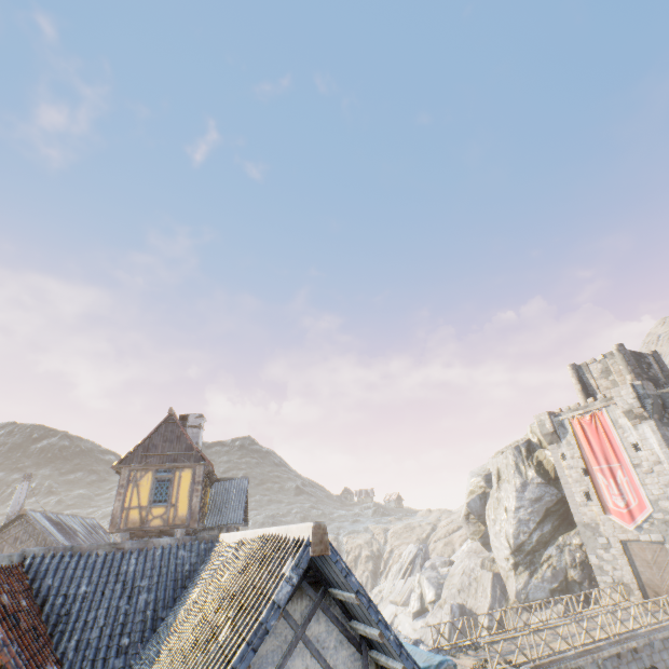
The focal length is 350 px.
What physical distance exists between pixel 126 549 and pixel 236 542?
12.8ft

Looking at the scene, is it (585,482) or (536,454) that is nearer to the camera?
(585,482)

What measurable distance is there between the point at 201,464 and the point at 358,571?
55.8 meters

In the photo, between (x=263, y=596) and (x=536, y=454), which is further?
(x=536, y=454)

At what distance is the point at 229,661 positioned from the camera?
329 centimetres

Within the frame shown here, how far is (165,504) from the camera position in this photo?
17959mm

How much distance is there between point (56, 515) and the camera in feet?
89.0

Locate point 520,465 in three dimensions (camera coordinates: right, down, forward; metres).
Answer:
(19.82, 14.05, 37.10)

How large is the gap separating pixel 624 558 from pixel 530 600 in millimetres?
10142

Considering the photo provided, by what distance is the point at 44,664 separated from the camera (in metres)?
6.14

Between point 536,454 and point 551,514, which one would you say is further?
point 536,454

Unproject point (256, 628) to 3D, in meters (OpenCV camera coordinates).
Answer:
(-0.76, 2.84, 3.35)

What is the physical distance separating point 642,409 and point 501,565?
72.5 feet

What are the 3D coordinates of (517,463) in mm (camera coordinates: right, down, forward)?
(19693, 13971, 37503)

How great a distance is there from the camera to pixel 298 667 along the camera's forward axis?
3.98 m

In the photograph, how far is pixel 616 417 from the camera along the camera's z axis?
1125 inches

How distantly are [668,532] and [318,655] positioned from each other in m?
33.2

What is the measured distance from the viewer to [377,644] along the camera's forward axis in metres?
4.11

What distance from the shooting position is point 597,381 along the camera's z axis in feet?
115

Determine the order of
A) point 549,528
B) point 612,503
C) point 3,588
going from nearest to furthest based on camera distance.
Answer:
point 3,588
point 612,503
point 549,528

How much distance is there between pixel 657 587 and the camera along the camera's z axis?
25028 mm

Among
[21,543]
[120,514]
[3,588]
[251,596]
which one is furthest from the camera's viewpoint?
[21,543]

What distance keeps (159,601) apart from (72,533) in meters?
25.9
